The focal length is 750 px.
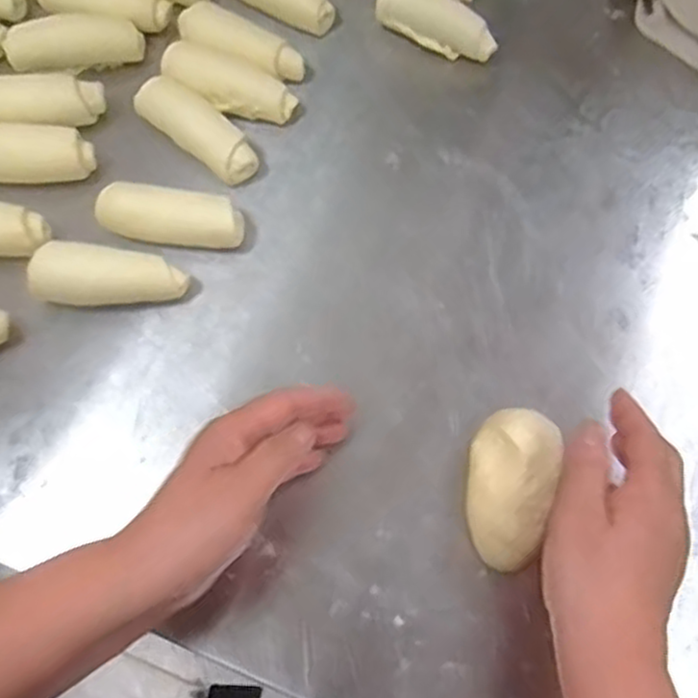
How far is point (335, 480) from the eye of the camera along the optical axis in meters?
0.44

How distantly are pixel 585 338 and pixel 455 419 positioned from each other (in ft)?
0.34

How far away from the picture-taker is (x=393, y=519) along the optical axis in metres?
0.43

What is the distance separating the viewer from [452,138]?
53.8 centimetres

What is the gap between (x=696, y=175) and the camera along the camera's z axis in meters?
0.54

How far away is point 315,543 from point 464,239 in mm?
221

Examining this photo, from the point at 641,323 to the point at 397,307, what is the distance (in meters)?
0.16

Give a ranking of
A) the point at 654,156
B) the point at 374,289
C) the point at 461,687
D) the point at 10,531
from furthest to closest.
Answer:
the point at 654,156, the point at 374,289, the point at 10,531, the point at 461,687

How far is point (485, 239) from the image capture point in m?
0.50

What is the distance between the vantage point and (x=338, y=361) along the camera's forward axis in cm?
47.5

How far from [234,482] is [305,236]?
0.21 meters

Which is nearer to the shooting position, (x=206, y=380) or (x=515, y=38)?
(x=206, y=380)

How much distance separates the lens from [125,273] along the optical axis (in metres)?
0.47

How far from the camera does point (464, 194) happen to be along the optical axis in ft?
1.70

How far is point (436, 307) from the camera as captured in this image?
48.5cm

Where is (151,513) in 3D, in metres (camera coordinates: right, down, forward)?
(-0.092, 0.076, 0.350)

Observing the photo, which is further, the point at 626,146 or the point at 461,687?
the point at 626,146

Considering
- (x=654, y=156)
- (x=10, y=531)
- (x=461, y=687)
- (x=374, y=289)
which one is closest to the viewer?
(x=461, y=687)

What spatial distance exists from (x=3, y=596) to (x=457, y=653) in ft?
0.75

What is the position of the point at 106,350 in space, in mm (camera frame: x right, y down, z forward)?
(-153, 1, 477)

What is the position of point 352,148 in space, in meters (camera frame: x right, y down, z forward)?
(0.003, -0.145, 0.542)

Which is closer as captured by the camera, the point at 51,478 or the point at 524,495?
the point at 524,495

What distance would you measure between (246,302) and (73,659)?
239mm
